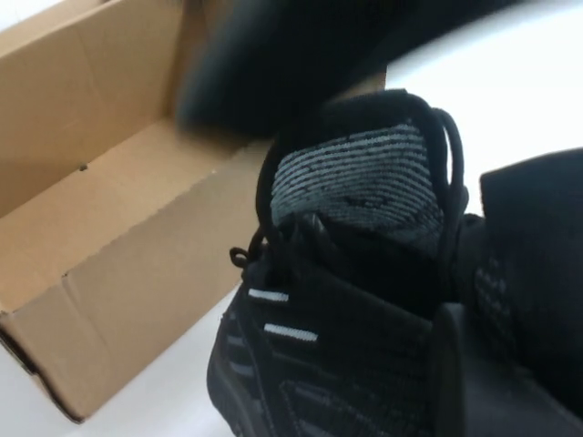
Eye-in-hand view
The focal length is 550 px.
Input: Depth of the box near (138, 274) from the viewer in meters?
Output: 0.310 metres
Input: Between pixel (189, 374) and pixel (66, 355), what's closest to the camera?
Output: pixel (66, 355)
Input: Estimate depth: pixel (97, 124). I need it in meters.
Output: 0.498 metres
Input: Depth reading at pixel (95, 133) in meters?
Output: 0.500 metres
Input: dist pixel (41, 408) to the box near (138, 274) in meters?
Output: 0.130 metres
